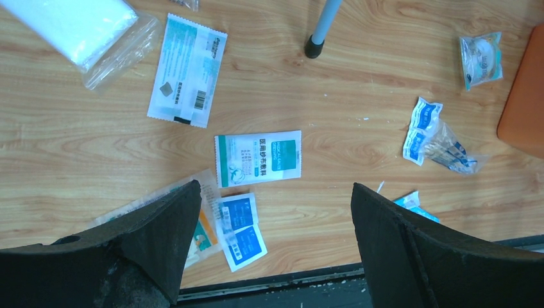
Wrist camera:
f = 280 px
Does moving the bagged pack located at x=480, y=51 leftward, as the camera sees it, eat into the gap between it and the white packet located at x=257, y=157?

yes

To carry something from the bagged pack over to the white packet located at x=257, y=157, which direction in the camera image does the arm travel, left or right?

left

Compared with the white packet located at x=257, y=157, does the bagged pack have more room between it and the photo's top edge?

no

